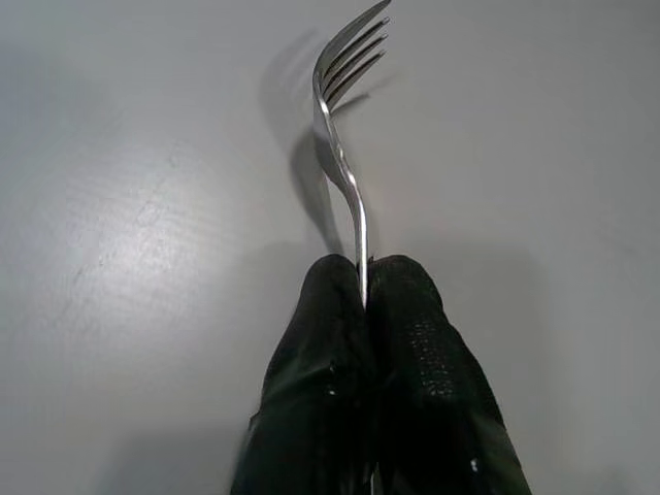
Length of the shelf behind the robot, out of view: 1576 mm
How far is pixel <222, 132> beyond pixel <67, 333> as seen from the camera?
approximately 30 millimeters
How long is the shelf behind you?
The shelf behind me is 1576 mm long.
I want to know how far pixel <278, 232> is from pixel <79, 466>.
approximately 70 millimeters
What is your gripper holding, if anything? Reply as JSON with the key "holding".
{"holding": "fork"}
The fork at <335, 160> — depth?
approximately 103 millimeters
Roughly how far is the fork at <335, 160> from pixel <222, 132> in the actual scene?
approximately 42 millimeters
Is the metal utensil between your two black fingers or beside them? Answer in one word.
Between
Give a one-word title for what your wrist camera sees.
Fork
